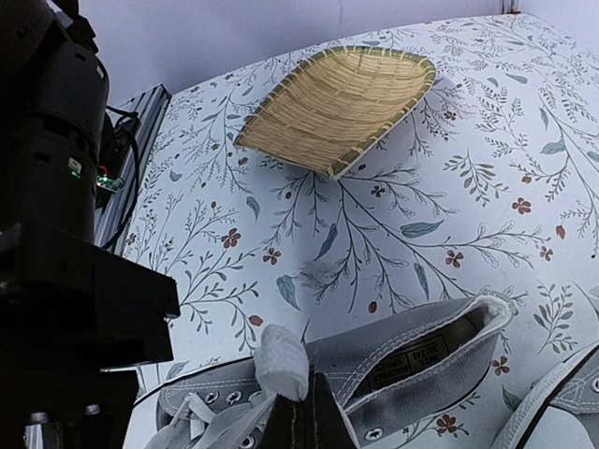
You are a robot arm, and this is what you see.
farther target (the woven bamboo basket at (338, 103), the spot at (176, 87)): spot at (176, 87)
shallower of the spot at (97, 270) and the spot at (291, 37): spot at (97, 270)
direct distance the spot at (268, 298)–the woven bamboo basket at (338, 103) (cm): 22.9
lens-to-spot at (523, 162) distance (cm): 23.9
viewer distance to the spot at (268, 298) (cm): 23.3
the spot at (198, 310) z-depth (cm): 24.3
